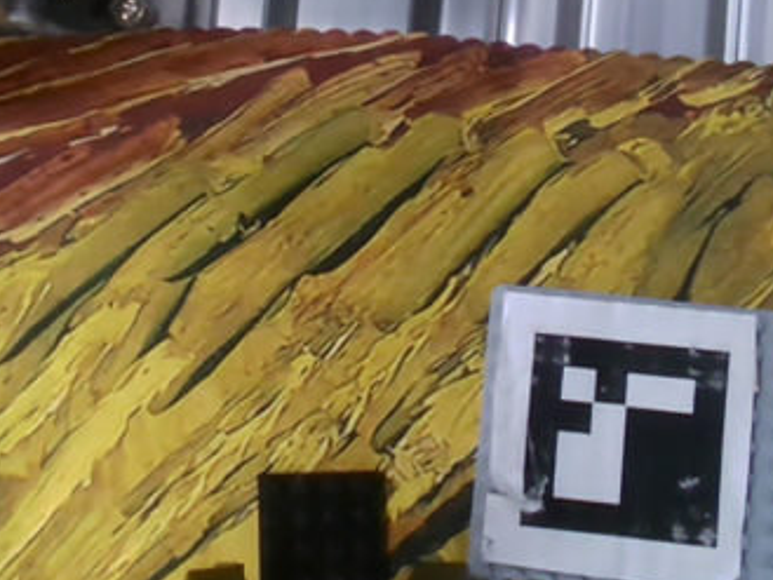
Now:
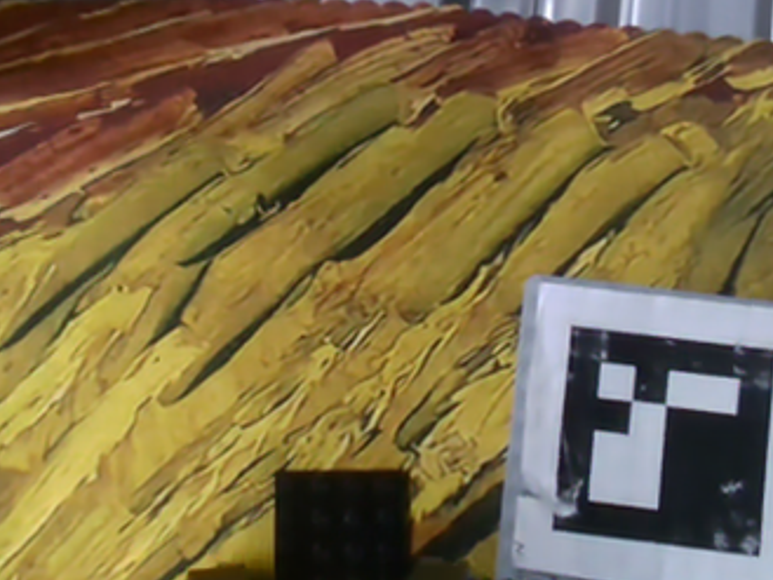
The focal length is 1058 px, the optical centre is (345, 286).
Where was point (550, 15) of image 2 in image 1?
[512, 40]
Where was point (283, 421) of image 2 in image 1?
[265, 426]
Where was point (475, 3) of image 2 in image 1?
[441, 30]
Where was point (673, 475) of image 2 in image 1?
[633, 472]
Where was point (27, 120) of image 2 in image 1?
[21, 148]
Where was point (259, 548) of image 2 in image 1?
[245, 547]
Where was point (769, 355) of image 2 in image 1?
[722, 357]
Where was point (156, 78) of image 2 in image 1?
[141, 106]
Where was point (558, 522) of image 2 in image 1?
[524, 518]
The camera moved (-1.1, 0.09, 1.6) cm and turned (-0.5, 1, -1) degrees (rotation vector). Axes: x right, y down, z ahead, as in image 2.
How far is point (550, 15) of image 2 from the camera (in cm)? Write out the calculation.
Same point in image 1: (512, 40)
Lens distortion: small
Corrected for the turn = (512, 40) rotated by (0.5, -1, 1) degrees = (498, 34)
Disparity in x = 498 - 550 = -52 px
Pixels from centre = 498 - 345 = 153 px
Depth = (focal length × move right - pixels from centre × move ahead) / disparity = (1058 × (-1.1) - 153 × 1.6) / (-52) = (-1163.8 - 244.8) / (-52) = -1408.6 / (-52) = 27.1 cm
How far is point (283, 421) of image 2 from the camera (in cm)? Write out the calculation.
Same point in image 1: (265, 426)
Lens distortion: small
Corrected for the turn = (265, 426) rotated by (0.5, -1, 1) degrees = (244, 415)
Disparity in x = 244 - 283 = -39 px
Pixels from centre = 244 - 345 = -101 px
Depth = (focal length × move right - pixels from centre × move ahead) / disparity = (1058 × (-1.1) - (-101) × 1.6) / (-39) = (-1163.8 - (-161.6)) / (-39) = -1002.2 / (-39) = 25.7 cm
